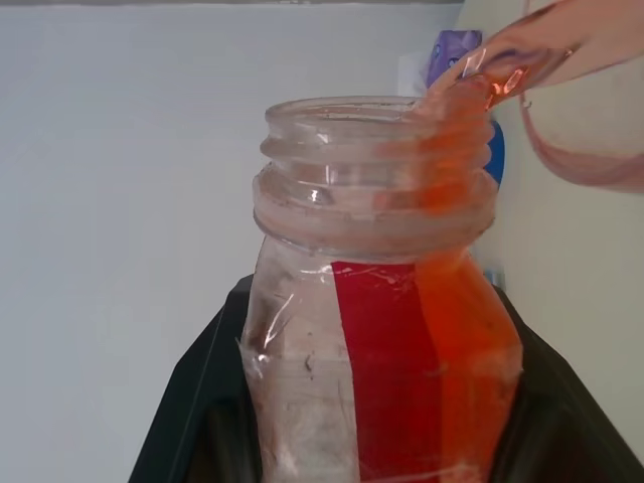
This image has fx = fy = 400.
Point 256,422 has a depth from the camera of six centimetres.
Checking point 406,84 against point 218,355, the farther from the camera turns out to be point 406,84.
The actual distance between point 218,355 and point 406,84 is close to sixty-two centimetres.
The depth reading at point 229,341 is seven centimetres.
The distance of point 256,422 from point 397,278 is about three centimetres.
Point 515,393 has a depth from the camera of six centimetres.
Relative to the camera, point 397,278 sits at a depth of six centimetres.
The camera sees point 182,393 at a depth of six centimetres.
